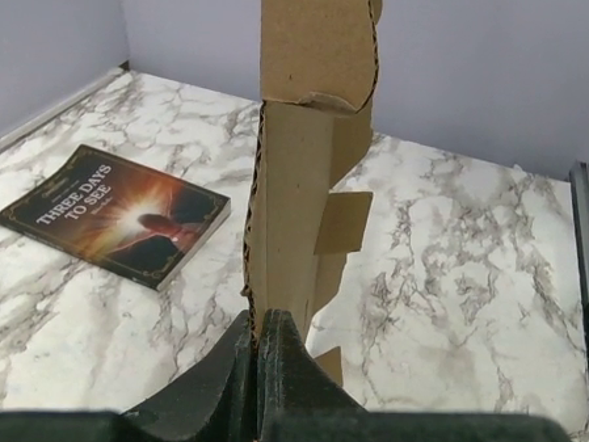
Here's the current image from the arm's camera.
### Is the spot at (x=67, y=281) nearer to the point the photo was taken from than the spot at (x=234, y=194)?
yes

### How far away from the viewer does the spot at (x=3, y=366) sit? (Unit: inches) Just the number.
16.2

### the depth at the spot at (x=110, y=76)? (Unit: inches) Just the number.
33.5

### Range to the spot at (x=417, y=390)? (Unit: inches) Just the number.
17.1

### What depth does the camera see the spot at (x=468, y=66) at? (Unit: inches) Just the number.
28.8

